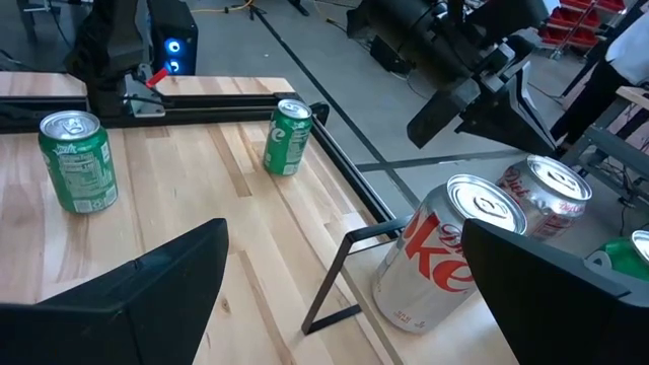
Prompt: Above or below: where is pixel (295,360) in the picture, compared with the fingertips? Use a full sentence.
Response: Pixel (295,360) appears below the fingertips in the picture.

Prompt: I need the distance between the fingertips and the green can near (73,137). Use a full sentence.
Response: The Euclidean distance from the gripper fingertips to the green can near (73,137) is 371 mm.

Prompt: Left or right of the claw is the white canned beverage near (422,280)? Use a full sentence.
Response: To grasp the white canned beverage near (422,280), the jaws have to slide right.

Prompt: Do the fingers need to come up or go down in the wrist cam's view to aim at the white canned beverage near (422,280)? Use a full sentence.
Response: For pointing at the white canned beverage near (422,280), the required shift in the wrist image is down.

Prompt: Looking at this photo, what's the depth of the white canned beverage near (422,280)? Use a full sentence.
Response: The camera sees the white canned beverage near (422,280) at a depth of 223 mm.

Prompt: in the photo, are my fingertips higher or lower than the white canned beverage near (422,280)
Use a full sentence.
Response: The fingertips are higher in the photo.

